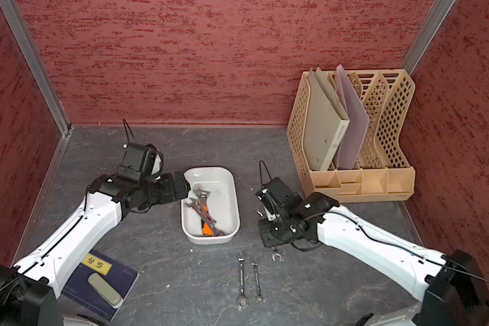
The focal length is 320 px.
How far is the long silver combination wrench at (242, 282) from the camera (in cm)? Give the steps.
Edge pixels: (242, 255), (242, 309)
Physical size ≈ 14.1 cm
Size in the image = 309 - 255 = 54 px
Distance = focal length * physical size / size in the image = 320 * 14.1 / 54 = 83.6 cm
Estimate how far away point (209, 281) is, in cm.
86.6
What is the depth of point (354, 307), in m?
0.828
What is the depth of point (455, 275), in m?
0.471
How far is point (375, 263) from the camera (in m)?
0.504
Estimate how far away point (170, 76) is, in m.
1.091
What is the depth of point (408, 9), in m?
0.919
